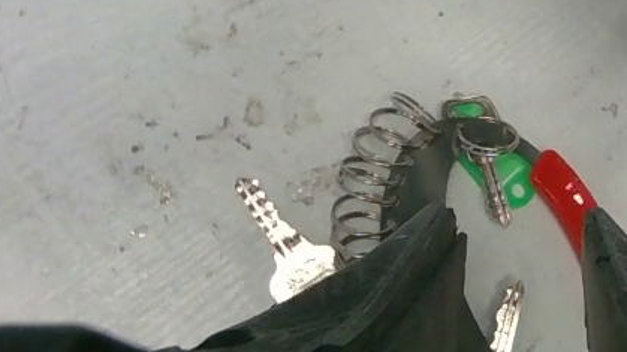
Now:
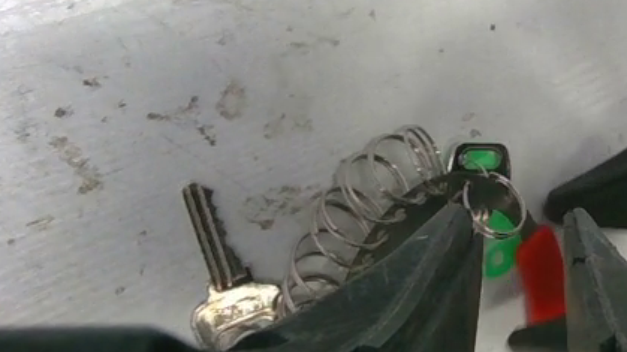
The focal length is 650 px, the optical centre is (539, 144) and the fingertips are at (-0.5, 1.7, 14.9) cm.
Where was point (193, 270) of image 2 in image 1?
[261, 247]
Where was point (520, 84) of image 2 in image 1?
[481, 50]
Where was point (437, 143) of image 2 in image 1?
[423, 105]
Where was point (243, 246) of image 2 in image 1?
[293, 221]
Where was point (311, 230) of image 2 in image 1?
[343, 196]
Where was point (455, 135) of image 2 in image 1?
[441, 100]
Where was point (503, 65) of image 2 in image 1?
[461, 39]
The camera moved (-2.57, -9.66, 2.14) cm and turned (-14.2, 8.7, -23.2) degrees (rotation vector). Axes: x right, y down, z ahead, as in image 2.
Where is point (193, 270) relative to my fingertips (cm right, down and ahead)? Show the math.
In image 1: (261, 247)
Lens distortion: small
Without the rotation = (261, 247) rotated by (14.2, -8.7, 23.2) degrees = (146, -60)
Shift in y = -60 - 270 = -330 px
Pixels from centre = -60 - 144 = -204 px
Depth = (focal length * move down - pixels from centre * move ahead) / shift = (650 * (-9.66) - (-204) * 2.14) / (-330) = (-6279 - (-436.56)) / (-330) = -5842.44 / (-330) = 17.7 cm
Right of the camera = (x - centre x) * depth / focal length = (193 - 539) * 17.7 / 650 = -9.4 cm
Down from the camera = (y - centre y) * depth / focal length = (270 - 144) * 17.7 / 650 = 3.4 cm
From the fingertips = (right, down, depth) - fingertips = (-9.4, 3.4, 17.7) - (-0.5, 1.7, 14.9) = (-8.9, 1.7, 2.8) cm
Between the fingers? no
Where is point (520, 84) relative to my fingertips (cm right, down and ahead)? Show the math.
In image 1: (481, 50)
Lens distortion: small
Without the rotation = (481, 50) rotated by (14.2, -8.7, 23.2) degrees = (454, -162)
Shift in y = -162 - 84 = -246 px
Pixels from centre = -162 - 144 = -306 px
Depth = (focal length * move down - pixels from centre * move ahead) / shift = (650 * (-9.66) - (-306) * 2.14) / (-246) = (-6279 - (-654.84)) / (-246) = -5624.16 / (-246) = 22.9 cm
Right of the camera = (x - centre x) * depth / focal length = (520 - 539) * 22.9 / 650 = -0.7 cm
Down from the camera = (y - centre y) * depth / focal length = (84 - 144) * 22.9 / 650 = -2.1 cm
From the fingertips = (right, down, depth) - fingertips = (-0.7, -2.1, 22.9) - (-0.5, 1.7, 14.9) = (-0.2, -3.8, 8.0) cm
Between the fingers? no
